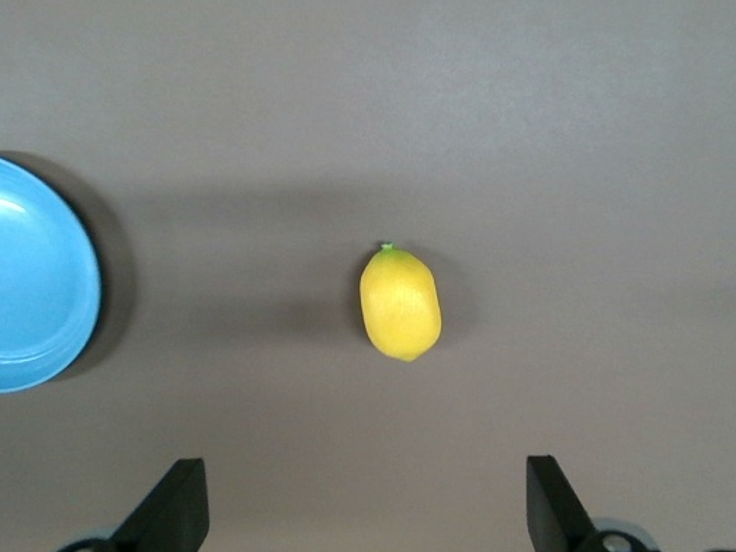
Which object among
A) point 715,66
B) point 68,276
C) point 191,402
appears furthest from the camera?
point 191,402

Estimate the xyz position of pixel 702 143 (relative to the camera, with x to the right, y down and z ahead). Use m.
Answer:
(0.263, -0.104, 0.407)

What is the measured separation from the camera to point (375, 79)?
414 millimetres

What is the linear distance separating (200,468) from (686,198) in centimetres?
41.9

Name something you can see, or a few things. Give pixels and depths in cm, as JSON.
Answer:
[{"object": "yellow lemon", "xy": [401, 305], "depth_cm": 39.9}, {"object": "blue plate", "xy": [14, 271], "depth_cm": 46.3}]

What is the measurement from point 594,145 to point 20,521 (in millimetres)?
615

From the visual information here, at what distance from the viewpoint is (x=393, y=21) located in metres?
0.402

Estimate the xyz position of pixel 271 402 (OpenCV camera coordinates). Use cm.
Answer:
(-8.4, 11.1, 48.6)

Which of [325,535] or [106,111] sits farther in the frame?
[325,535]

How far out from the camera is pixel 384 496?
0.502 m

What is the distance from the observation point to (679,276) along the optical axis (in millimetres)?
433

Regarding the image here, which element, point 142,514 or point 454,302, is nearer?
point 142,514

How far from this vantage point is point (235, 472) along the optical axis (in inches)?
19.89

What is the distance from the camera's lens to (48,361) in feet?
1.541

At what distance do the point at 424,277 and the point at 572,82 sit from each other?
188 millimetres

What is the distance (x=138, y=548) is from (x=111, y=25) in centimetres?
41.5

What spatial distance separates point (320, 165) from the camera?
0.432 m

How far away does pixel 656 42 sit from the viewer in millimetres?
392
